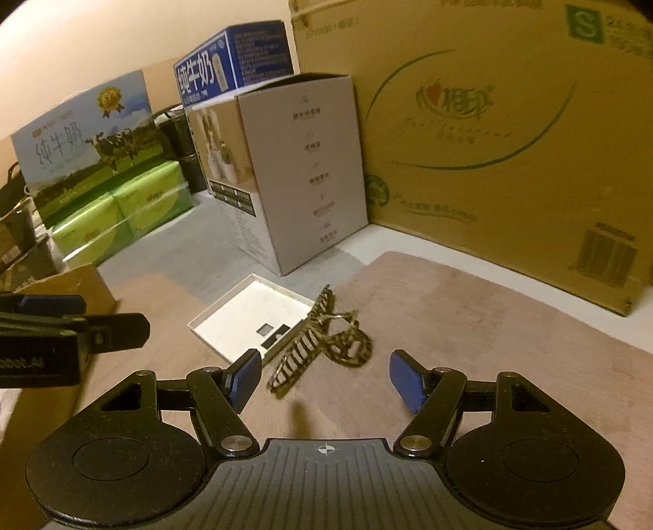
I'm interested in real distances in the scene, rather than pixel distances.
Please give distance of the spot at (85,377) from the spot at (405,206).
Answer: 38.3 centimetres
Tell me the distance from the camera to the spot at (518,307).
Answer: 22.2 centimetres
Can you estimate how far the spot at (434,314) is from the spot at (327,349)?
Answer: 9.0 centimetres
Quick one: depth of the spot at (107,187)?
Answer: 42.3 centimetres
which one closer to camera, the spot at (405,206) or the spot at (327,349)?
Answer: The spot at (327,349)
